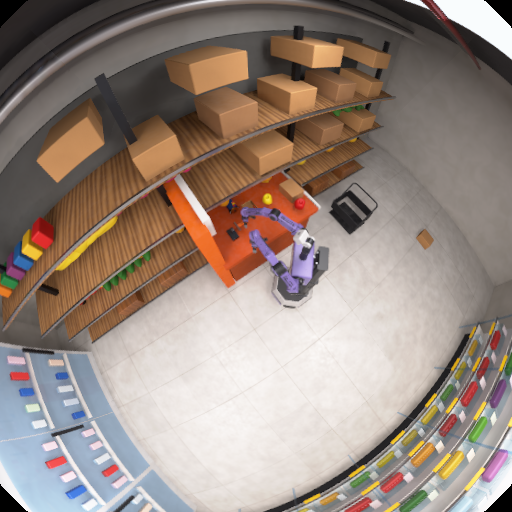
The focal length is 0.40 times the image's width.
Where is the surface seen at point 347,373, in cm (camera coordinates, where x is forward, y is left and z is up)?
(222.1, -119.8, -153.8)

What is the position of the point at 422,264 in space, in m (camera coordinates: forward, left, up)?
(2.715, -2.829, -0.144)

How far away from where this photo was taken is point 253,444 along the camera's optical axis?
1.901 m

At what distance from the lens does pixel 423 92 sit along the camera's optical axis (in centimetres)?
202.3

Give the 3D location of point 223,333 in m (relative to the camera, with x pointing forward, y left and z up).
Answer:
(2.506, 0.417, -0.995)

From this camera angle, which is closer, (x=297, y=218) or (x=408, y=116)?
(x=297, y=218)

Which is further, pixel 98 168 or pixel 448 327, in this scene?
pixel 448 327

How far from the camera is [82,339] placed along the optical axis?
2438 mm

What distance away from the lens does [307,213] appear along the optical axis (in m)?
2.215

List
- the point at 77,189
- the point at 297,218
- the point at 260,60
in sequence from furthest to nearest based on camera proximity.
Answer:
1. the point at 297,218
2. the point at 260,60
3. the point at 77,189

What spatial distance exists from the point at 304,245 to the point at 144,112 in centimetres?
164.5

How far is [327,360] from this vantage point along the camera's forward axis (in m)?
2.312

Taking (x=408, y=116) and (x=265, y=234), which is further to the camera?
(x=408, y=116)

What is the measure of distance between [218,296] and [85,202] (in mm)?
1971

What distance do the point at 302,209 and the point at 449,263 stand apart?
3.239 m

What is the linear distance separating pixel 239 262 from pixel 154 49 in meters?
2.141

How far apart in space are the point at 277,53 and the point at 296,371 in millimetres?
3356

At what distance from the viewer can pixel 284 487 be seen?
5.111 feet

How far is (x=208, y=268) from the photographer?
2.846m

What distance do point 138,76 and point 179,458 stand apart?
4278 mm

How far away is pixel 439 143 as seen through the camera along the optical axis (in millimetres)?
2436

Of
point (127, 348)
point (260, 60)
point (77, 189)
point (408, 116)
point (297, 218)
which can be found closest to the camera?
point (77, 189)

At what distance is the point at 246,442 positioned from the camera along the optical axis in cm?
191.6
